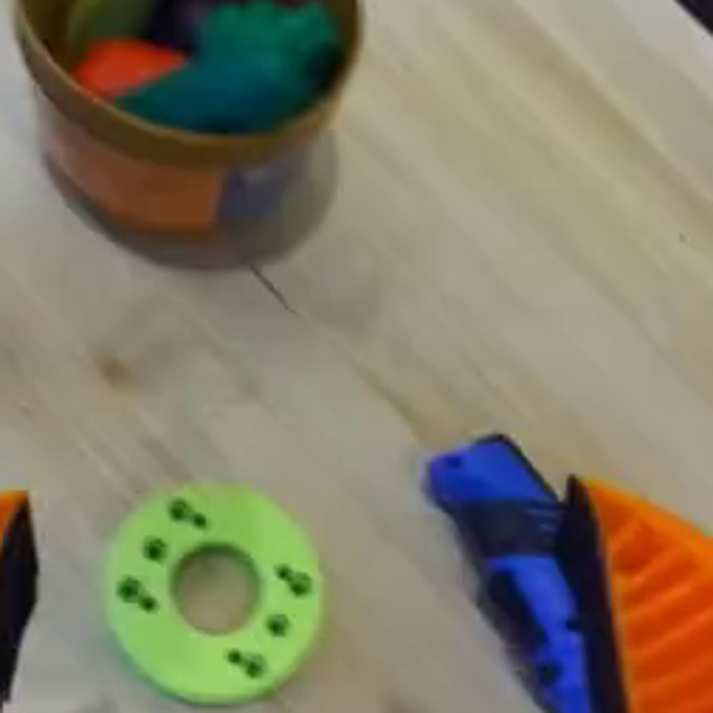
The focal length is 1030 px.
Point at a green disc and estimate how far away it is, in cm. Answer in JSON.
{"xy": [207, 666], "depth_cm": 40.5}
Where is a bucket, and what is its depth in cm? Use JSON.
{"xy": [170, 181], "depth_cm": 40.7}
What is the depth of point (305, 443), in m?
0.467
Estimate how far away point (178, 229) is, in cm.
45.3
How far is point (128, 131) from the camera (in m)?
0.381
